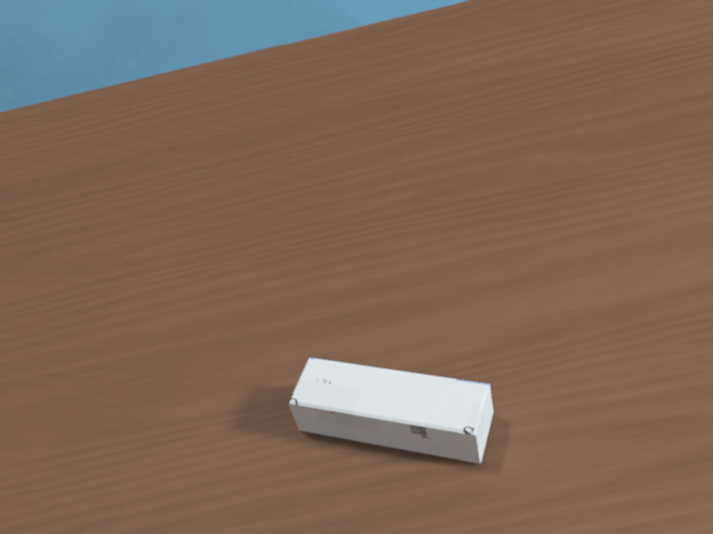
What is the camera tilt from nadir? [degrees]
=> 47°
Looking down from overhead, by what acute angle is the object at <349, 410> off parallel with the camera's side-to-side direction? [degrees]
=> 19°
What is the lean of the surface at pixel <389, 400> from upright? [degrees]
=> 90°
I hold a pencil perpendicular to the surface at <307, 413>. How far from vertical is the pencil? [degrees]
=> 90°
